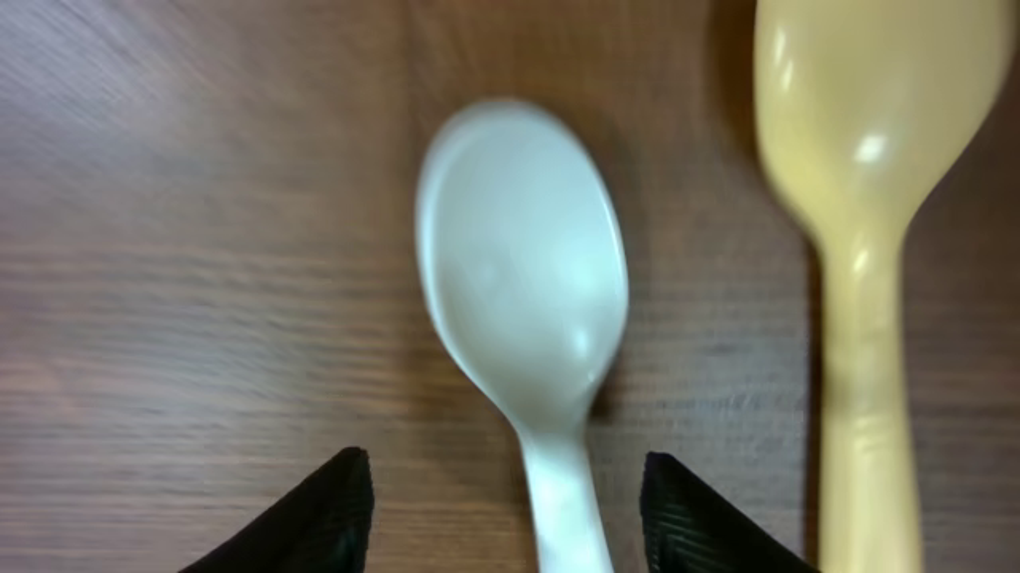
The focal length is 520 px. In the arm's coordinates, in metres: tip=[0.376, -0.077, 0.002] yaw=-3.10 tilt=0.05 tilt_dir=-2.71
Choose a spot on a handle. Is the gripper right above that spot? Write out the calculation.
Handle: pixel (561, 487)
Spot straight below the gripper: (502, 424)
Offset right in the picture ≈ 0.012 m
Offset up in the picture ≈ -0.008 m
Picture right, in the arm's axes = (cos(yaw), sin(yaw)) = (cos(-3.10), sin(-3.10)) = (-0.999, -0.042)
Picture up, in the arm's axes = (-sin(yaw), cos(yaw)) = (0.042, -0.999)
Move = offset right × picture right + offset up × picture up = 0.012 × (-0.999, -0.042) + (-0.008) × (0.042, -0.999) = (-0.012, 0.007) m
Target = tip + move = (0.376, -0.077) + (-0.012, 0.007) = (0.364, -0.070) m
Length of the move = √((-0.012)² + 0.007²) = 0.014 m
Lined up (within 0.02 m)? 0.014 < 0.02, so yes
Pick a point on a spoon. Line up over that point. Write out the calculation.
Spoon: pixel (521, 268)
Spot straight below the gripper: (502, 424)
Offset right in the picture ≈ 0.003 m
Offset up in the picture ≈ 0.039 m
Picture right, in the arm's axes = (cos(yaw), sin(yaw)) = (cos(-3.10), sin(-3.10)) = (-0.999, -0.042)
Picture up, in the arm's axes = (-sin(yaw), cos(yaw)) = (0.042, -0.999)
Move = offset right × picture right + offset up × picture up = 0.003 × (-0.999, -0.042) + 0.039 × (0.042, -0.999) = (-0.001, -0.039) m
Target = tip + move = (0.376, -0.077) + (-0.001, -0.039) = (0.375, -0.116) m
Length of the move = √((-0.001)² + (-0.039)²) = 0.039 m
Lined up already (within 0.02 m)? 0.039 ≥ 0.02, so no
